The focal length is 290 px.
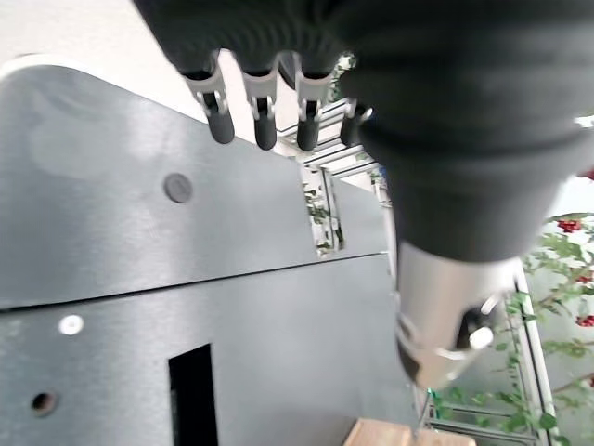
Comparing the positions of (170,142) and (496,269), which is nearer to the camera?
(496,269)

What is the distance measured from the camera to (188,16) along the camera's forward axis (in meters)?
0.068

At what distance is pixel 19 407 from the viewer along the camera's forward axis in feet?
0.428

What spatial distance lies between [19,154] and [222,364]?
0.181 meters

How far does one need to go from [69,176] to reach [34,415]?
122 mm

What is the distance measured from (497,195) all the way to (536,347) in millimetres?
1030

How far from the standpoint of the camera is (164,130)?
222 millimetres

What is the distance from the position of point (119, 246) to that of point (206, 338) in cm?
9.0

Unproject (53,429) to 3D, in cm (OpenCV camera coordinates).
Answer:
(-12.0, 9.3, 13.8)

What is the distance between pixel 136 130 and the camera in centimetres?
20.4

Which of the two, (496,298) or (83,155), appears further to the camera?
(83,155)

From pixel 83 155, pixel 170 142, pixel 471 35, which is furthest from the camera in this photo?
pixel 170 142

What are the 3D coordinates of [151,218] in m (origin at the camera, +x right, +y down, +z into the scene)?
(-0.103, -0.013, 0.199)

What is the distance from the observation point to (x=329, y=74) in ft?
0.394

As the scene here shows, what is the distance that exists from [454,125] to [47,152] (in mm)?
199

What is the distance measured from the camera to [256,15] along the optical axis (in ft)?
0.210

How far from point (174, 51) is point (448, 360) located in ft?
0.384

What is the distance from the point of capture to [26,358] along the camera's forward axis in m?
0.136

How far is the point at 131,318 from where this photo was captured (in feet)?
0.580

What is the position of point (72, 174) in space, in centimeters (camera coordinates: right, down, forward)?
(-13.1, -3.6, 16.6)

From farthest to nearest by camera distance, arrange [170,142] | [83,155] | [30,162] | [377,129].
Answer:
[170,142] > [83,155] > [30,162] > [377,129]

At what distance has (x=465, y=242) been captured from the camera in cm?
6.3

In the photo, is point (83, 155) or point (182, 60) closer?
point (182, 60)
